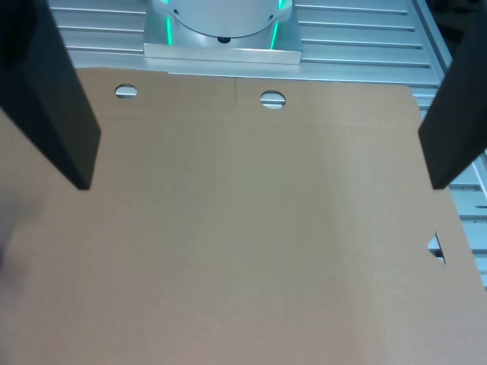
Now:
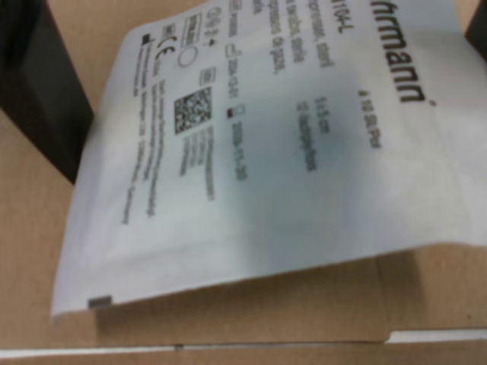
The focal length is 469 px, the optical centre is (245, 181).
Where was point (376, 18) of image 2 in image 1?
out of view
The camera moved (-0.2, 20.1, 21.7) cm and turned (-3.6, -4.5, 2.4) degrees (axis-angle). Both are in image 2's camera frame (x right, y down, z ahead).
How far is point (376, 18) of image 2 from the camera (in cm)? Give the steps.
Same point in image 1: out of view, so can't triangulate
Depth by eye ~ 8.6 cm
